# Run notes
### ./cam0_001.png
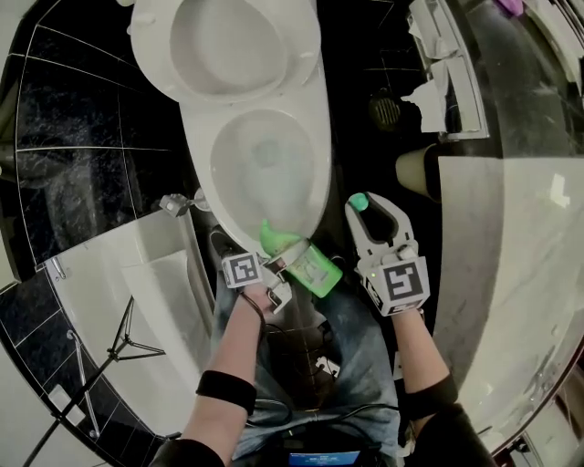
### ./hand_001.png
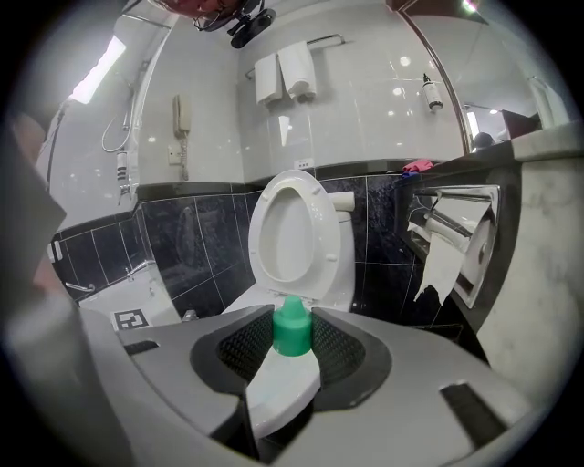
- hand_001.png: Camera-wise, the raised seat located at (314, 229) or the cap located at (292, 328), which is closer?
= cap
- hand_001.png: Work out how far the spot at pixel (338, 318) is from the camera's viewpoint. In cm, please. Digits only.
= 8.3
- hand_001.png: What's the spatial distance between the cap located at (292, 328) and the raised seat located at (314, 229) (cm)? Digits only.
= 32.0
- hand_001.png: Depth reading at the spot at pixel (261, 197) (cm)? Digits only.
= 51.4
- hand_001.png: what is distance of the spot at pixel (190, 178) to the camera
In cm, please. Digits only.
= 51.0
